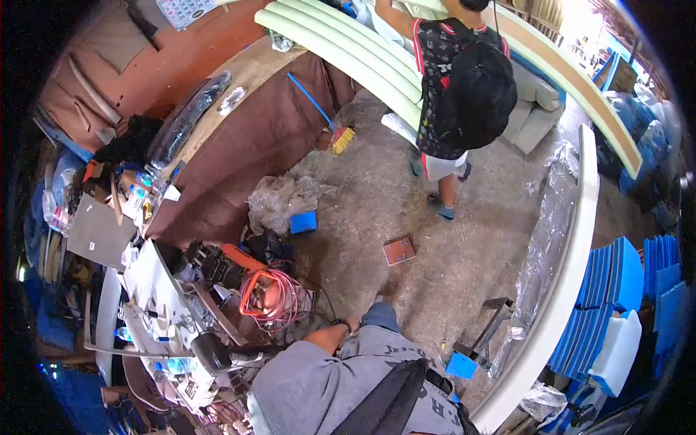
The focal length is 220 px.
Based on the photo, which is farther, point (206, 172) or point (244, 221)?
point (244, 221)

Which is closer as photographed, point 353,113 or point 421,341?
point 421,341

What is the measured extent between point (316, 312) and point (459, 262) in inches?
40.36

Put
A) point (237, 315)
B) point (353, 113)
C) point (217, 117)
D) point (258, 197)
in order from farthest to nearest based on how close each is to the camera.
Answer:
1. point (353, 113)
2. point (258, 197)
3. point (237, 315)
4. point (217, 117)

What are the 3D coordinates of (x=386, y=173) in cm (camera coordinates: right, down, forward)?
(25.2, -44.4, 173.1)

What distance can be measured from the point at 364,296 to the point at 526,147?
201.5cm

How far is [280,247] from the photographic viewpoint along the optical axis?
5.424 ft

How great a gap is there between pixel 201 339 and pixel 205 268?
559 mm

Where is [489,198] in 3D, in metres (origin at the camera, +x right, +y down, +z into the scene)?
(1.064, -0.241, 1.521)

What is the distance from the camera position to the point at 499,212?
1.48 metres

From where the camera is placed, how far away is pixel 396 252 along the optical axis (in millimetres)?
1501

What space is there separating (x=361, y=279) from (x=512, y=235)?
1.21 meters

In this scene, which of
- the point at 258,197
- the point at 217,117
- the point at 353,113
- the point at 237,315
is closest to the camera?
the point at 217,117

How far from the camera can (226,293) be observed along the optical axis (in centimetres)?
153.5

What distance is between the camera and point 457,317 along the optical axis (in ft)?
4.26

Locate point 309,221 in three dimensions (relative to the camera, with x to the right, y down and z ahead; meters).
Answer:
(-0.339, -0.061, 1.631)

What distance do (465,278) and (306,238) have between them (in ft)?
3.90

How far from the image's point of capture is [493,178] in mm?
1548

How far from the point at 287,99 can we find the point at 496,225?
74.52 inches

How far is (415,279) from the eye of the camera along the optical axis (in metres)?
1.44

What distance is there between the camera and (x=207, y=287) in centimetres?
149.6

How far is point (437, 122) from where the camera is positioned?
2.691ft
